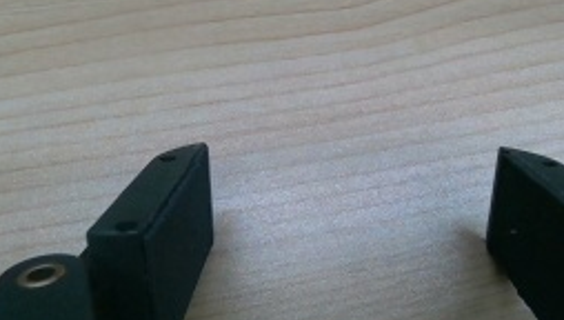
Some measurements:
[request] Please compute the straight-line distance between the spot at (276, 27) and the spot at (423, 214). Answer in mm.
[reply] 69
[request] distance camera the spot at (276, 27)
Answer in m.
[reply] 0.141
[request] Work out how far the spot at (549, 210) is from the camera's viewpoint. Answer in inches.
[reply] 2.9
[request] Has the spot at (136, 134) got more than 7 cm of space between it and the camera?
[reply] yes
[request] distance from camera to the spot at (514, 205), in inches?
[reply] 3.3
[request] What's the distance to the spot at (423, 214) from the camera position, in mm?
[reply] 113
